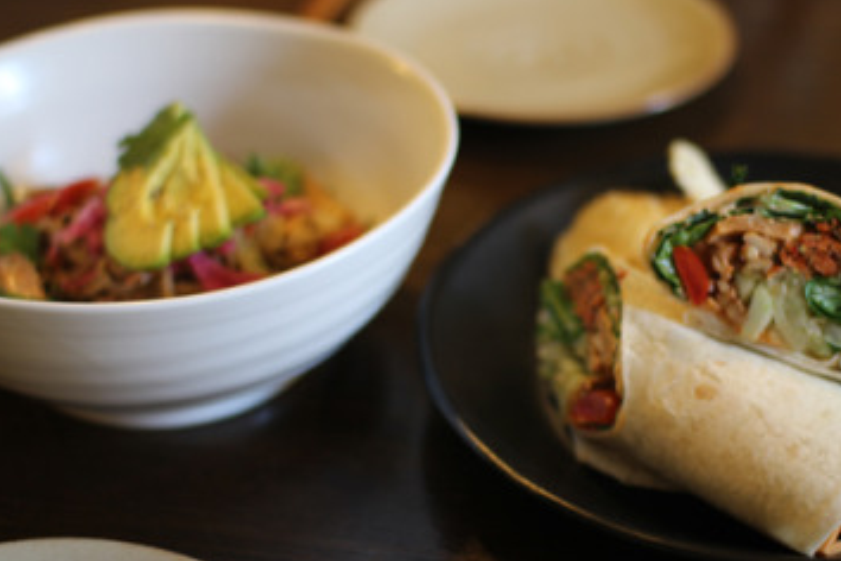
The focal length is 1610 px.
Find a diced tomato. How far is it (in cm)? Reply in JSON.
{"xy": [53, 200], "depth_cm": 50.1}
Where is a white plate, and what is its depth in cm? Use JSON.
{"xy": [552, 34], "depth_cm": 70.6}
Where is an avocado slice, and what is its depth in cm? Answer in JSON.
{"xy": [174, 193], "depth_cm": 47.5}
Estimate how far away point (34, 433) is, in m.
0.477
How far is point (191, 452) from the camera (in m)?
0.470
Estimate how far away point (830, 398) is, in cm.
44.8
